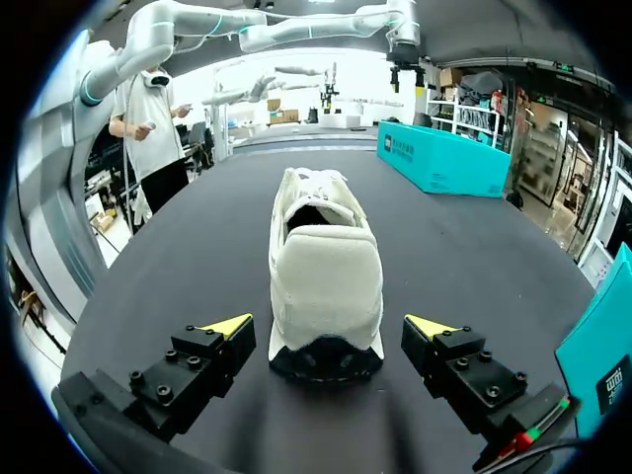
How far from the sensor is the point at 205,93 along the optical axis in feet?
4.216

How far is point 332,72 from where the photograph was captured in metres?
1.240

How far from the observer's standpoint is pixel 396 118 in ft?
11.932

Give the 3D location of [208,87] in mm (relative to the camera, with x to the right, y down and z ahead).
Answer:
(-1122, -1452, 1271)

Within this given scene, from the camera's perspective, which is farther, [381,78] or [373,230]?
[381,78]

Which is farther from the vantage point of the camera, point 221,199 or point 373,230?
point 221,199

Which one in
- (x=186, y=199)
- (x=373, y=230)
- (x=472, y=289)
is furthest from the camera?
(x=186, y=199)

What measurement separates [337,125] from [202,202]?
5.903 ft

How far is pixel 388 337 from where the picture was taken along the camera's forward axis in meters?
0.164

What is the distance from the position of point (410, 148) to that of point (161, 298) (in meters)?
0.593

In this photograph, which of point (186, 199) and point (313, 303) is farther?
point (186, 199)

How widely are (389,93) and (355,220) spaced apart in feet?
15.000

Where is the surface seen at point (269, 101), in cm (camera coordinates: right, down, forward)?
(-123.5, -291.1, 339.6)

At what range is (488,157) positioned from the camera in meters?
0.382

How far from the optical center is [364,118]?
7.271 ft

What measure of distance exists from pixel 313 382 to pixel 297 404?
2.2 centimetres

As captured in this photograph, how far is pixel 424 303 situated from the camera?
0.193 m

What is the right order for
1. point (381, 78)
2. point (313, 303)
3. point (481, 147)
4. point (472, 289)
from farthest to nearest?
1. point (381, 78)
2. point (481, 147)
3. point (472, 289)
4. point (313, 303)

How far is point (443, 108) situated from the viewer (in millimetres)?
3340

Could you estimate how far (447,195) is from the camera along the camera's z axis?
1.431 feet

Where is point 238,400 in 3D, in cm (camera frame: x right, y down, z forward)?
(-7.0, 12.0, 11.4)

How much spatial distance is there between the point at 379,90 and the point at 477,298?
4476 millimetres

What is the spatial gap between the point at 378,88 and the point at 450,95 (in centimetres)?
158.4
